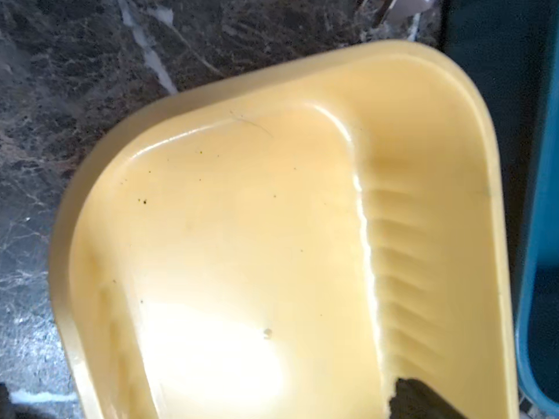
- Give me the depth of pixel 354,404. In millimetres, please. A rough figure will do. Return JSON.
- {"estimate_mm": 243}
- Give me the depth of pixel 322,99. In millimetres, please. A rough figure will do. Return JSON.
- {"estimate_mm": 192}
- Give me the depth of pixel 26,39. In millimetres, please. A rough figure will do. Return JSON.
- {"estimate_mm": 134}
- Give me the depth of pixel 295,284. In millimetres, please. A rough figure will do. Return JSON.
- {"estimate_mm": 211}
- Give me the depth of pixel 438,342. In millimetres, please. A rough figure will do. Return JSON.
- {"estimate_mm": 204}
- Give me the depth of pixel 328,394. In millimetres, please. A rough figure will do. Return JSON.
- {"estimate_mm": 234}
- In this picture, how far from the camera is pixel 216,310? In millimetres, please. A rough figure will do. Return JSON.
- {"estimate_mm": 193}
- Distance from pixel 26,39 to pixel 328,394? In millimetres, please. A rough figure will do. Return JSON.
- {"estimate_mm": 224}
